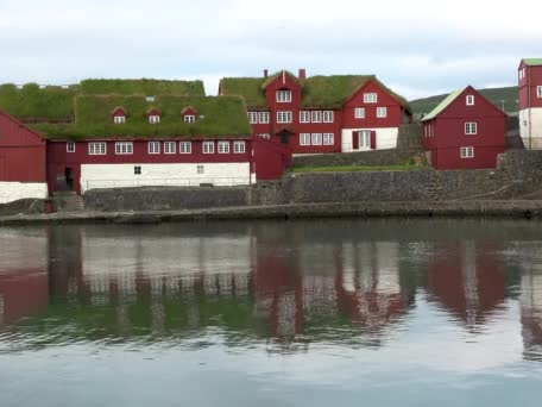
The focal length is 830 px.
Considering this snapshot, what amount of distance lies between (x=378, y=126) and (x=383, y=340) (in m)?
44.0

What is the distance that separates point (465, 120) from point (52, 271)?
34.9 metres

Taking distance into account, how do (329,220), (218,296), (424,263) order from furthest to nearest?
(329,220) → (424,263) → (218,296)

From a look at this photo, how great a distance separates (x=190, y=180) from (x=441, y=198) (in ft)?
53.9

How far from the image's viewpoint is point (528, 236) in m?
41.1

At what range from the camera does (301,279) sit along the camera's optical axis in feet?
92.3

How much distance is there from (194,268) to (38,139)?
80.8 ft

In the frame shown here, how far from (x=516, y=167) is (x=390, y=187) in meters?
8.58

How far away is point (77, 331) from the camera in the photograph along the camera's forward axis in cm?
2039

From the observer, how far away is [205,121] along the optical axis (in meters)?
55.5

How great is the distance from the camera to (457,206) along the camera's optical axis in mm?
52544

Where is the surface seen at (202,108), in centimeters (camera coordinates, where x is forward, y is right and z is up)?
(5648, -468, 647)

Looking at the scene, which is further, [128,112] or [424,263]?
[128,112]

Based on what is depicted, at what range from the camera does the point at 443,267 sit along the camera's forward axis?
30.9 meters

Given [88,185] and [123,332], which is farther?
[88,185]

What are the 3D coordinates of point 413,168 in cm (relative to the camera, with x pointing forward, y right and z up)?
(5508, 937, 232)

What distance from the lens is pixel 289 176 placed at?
5325 cm

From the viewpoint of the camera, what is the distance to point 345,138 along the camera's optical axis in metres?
62.3

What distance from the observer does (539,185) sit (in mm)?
55097

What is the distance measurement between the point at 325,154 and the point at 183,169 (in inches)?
442

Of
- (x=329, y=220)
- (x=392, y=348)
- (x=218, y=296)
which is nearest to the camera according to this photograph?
(x=392, y=348)

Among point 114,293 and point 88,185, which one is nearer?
point 114,293

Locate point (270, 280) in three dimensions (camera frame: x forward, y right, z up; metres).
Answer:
(27.96, -0.02, -2.59)
